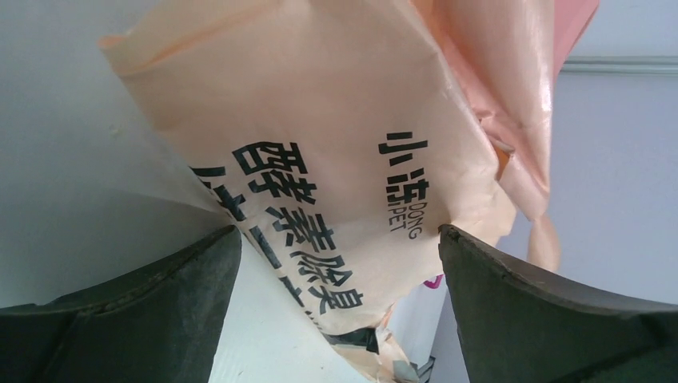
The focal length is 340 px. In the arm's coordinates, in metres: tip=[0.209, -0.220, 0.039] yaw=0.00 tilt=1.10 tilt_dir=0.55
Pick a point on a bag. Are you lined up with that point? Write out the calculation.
Bag: pixel (314, 109)
Spot straight below the gripper: (337, 233)
Offset right in the picture ~ -0.031 m
Offset up in the picture ~ 0.058 m
Picture right, in the arm's axes = (cos(yaw), sin(yaw)) = (cos(0.00), sin(0.00)) = (1.000, 0.000)
Picture up, in the arm's axes = (-sin(yaw), cos(yaw)) = (0.000, 1.000)
Move = offset right * picture right + offset up * picture up = -0.031 * (1.000, 0.000) + 0.058 * (0.000, 1.000) = (-0.031, 0.058) m
Goal = tip + move = (0.209, -0.220) + (-0.031, 0.058) = (0.178, -0.162) m
Distance to move = sqrt((-0.031)**2 + 0.058**2) = 0.066 m
Lined up (within 0.02 m)? 0.066 >= 0.02, so no
